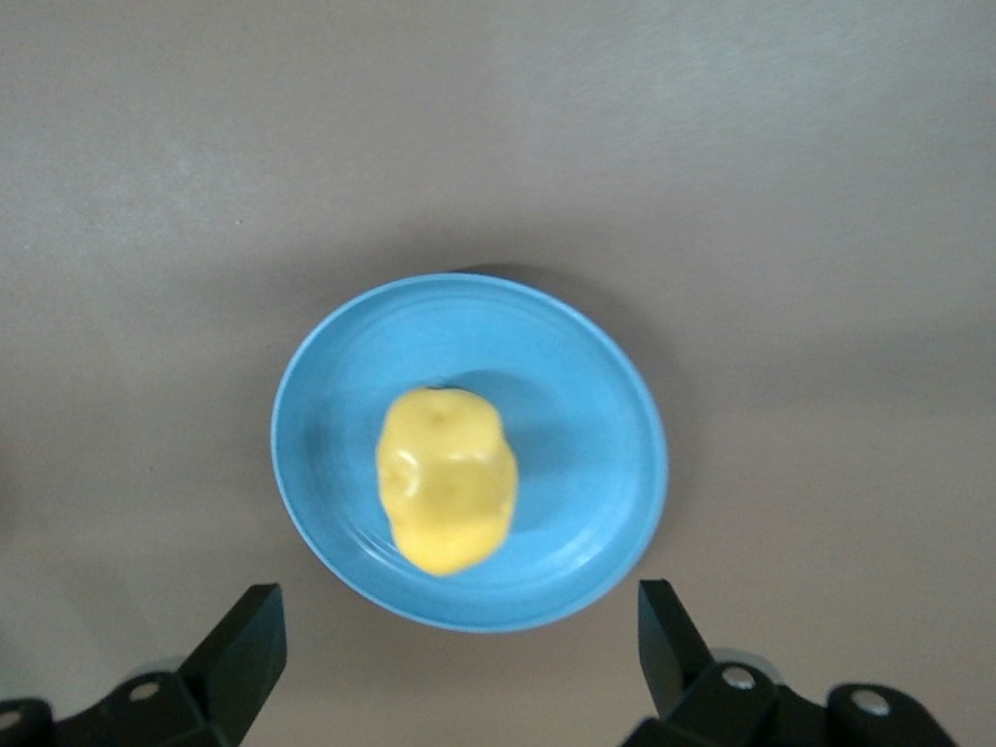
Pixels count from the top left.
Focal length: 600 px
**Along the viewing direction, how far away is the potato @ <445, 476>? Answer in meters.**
Somewhere near 0.28 m.

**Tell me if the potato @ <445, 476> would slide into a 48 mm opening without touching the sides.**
No

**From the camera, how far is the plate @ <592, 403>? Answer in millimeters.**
About 295 mm from the camera.

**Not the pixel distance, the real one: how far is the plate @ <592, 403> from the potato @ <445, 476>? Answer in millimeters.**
They're about 79 mm apart.

